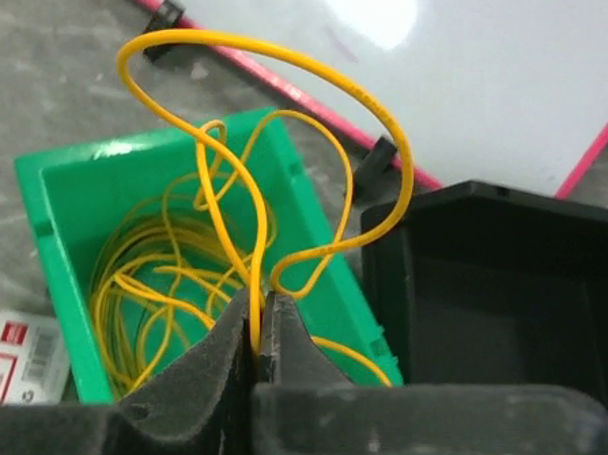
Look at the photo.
(1) Estimate depth: the spot at (60,26).
Solution: ~36.3 cm
(2) How far away does the spot at (395,292) sit from the point where this was shot?
Solution: ~31.0 cm
(3) How far back from the lens is the spot at (106,34)?
Solution: ~37.1 cm
(4) How far from the camera would you say the spot at (601,6) is?
Solution: ~32.3 cm
(5) From the viewpoint of this shot, is the spot at (595,152) under 72 cm away? Return a boolean.
Solution: true
(6) Find the depth of the spot at (397,79).
Solution: ~34.3 cm
(7) Distance of the spot at (57,283) from the lens?
Solution: ~22.2 cm
(8) What's the spatial distance between the spot at (601,6) and the spot at (397,79)?
Solution: ~11.5 cm
